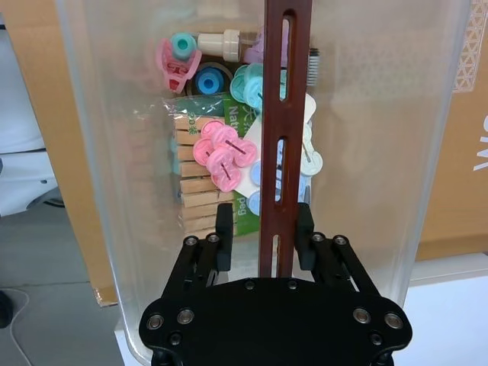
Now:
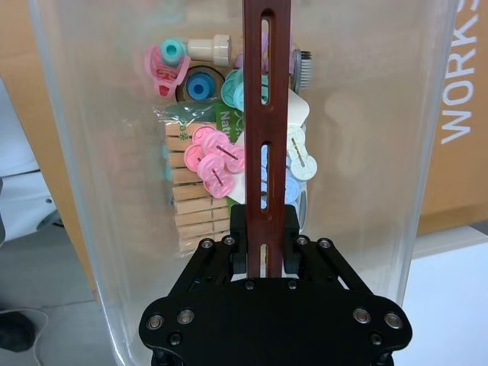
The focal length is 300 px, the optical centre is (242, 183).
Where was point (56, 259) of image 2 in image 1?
[43, 238]
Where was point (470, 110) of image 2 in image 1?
out of view
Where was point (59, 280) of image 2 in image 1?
[44, 259]
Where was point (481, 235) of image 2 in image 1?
out of view
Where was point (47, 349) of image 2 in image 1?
[25, 328]
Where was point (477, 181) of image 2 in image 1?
out of view
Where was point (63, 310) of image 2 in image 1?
[46, 291]
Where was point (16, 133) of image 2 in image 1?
[18, 108]
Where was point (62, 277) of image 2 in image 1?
[48, 257]
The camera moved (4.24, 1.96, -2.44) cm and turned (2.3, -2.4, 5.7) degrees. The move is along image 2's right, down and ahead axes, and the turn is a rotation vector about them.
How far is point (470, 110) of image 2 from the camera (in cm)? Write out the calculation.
Match in image 1: out of view, so can't triangulate
Estimated depth ≈ 36.6 cm
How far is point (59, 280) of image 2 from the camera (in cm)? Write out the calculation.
Match in image 1: (44, 259)
Lens distortion: small
Corrected for the turn = (44, 259) rotated by (-2.3, 2.4, -5.7) degrees = (68, 288)
Parallax in x = 68 - 59 = 9 px, too small to triangulate
Estimated depth ≈ 93.1 cm
